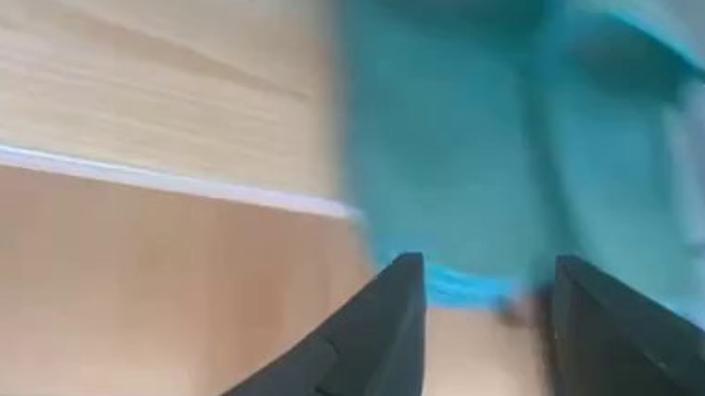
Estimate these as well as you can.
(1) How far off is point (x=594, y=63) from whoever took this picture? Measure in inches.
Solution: 11.8 inches
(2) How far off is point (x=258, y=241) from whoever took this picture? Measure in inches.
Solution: 15.7 inches
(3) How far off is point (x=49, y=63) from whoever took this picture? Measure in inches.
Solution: 8.9 inches
